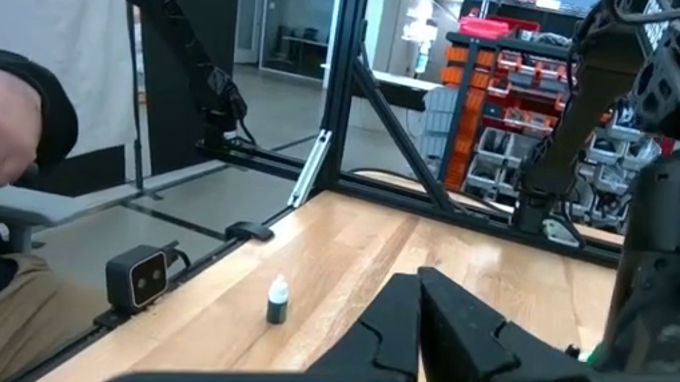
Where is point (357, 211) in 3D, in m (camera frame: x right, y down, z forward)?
(0.030, 0.034, 0.712)

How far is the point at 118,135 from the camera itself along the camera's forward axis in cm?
245.4

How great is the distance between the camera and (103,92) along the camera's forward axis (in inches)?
90.40

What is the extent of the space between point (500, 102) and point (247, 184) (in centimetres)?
170.8

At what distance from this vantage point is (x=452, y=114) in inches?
99.93

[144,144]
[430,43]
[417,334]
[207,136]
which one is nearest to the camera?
[417,334]

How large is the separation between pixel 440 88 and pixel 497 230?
2.078 meters

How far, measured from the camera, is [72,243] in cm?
205.0

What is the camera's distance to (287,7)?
4.826m

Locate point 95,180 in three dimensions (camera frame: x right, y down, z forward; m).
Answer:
(-1.304, -0.050, 2.454)

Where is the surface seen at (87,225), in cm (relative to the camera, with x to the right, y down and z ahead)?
(-123.3, 17.1, 223.9)

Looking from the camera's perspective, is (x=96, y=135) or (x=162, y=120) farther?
(x=162, y=120)

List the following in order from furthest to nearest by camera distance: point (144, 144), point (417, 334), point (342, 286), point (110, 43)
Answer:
point (144, 144) > point (110, 43) > point (342, 286) > point (417, 334)

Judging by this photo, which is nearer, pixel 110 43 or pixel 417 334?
pixel 417 334

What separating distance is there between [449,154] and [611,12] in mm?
2207

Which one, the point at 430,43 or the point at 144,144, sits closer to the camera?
the point at 144,144

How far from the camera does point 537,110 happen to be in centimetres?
212.5

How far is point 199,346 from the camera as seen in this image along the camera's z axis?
14.95 inches

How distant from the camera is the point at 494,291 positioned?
0.532m

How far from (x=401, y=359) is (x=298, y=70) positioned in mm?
5190

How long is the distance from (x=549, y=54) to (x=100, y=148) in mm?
2328

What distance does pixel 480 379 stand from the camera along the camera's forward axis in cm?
5.9

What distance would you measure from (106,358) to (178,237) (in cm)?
198.3
